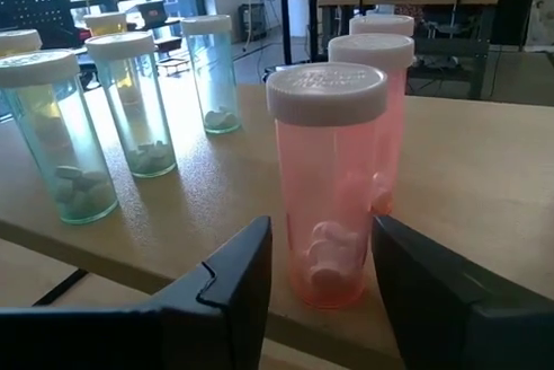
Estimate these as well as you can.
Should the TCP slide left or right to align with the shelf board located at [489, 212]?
The shelf board located at [489, 212]? right.
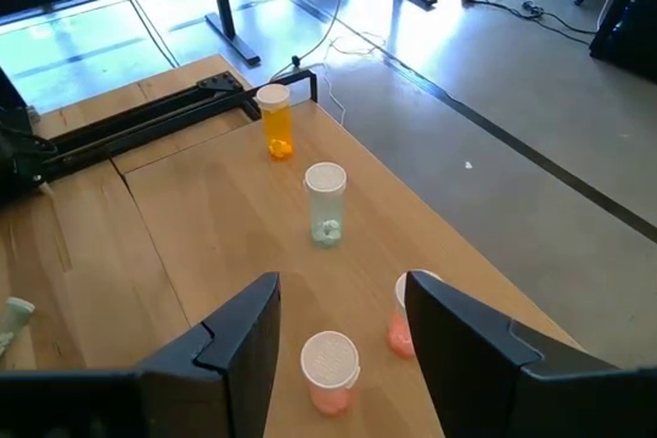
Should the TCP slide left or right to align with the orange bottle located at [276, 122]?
The orange bottle located at [276, 122]? left.
